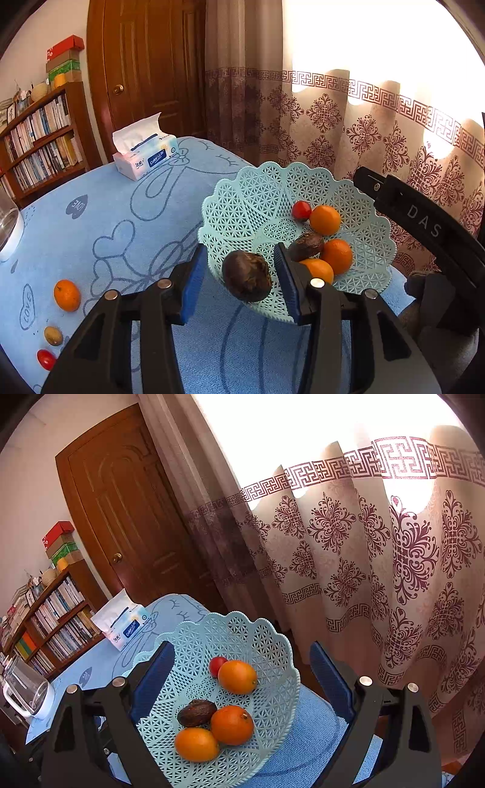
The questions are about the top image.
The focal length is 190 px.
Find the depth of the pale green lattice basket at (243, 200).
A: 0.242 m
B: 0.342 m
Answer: A
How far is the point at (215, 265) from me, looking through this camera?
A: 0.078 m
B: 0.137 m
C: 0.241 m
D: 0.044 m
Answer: B
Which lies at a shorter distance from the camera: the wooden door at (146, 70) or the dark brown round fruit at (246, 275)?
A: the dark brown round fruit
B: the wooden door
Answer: A
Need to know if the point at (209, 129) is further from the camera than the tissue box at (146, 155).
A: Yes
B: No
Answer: A
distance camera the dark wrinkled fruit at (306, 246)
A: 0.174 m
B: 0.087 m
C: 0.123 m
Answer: A
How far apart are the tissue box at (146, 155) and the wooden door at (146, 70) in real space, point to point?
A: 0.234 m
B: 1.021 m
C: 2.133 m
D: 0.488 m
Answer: B
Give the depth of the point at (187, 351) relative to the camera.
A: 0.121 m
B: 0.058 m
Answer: A
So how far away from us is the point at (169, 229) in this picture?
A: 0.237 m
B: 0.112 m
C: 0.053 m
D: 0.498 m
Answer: A
